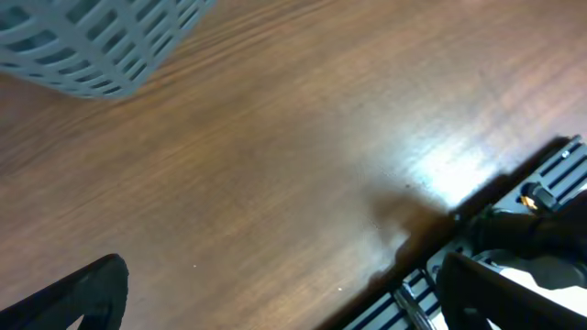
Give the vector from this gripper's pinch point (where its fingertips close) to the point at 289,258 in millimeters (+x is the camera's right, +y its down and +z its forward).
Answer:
(-4, 70, 240)

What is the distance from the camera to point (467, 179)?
390 mm

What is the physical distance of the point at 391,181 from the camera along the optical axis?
0.367m

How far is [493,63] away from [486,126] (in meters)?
0.092

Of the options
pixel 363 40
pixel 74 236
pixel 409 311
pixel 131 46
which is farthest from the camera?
pixel 363 40

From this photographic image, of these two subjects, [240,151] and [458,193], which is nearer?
[240,151]

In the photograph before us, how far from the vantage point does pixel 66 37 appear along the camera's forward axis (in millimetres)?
161

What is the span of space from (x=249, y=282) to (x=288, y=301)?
0.162 ft

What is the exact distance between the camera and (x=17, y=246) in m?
0.284

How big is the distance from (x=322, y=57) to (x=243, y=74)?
99 millimetres

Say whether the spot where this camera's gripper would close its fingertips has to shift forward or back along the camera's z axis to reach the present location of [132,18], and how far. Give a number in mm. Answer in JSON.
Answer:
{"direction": "forward", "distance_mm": 104}

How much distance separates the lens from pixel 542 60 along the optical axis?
0.431m

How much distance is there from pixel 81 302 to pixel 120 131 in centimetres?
27.9

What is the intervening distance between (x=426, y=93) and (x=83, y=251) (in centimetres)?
43.3

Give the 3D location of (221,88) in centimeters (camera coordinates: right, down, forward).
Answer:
(-8.2, -8.7, 33.5)

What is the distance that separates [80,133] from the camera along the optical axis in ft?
0.993

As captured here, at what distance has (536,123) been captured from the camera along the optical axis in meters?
0.420

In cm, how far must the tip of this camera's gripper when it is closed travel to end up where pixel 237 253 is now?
24.5

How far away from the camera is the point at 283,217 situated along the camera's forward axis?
13.29 inches

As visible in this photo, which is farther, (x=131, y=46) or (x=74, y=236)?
(x=74, y=236)

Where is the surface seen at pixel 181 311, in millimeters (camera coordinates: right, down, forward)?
(-118, 152, 308)

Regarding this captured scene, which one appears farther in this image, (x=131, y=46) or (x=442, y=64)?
(x=442, y=64)

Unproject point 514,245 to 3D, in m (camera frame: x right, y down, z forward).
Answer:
(0.221, 0.080, 0.296)

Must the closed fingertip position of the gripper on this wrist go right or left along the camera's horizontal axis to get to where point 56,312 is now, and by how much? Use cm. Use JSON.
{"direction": "left", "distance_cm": 5.2}

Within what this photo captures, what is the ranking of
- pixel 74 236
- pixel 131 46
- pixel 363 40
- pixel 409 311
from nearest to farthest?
pixel 131 46 < pixel 74 236 < pixel 409 311 < pixel 363 40

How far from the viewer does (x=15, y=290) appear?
0.281m

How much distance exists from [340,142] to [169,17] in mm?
217
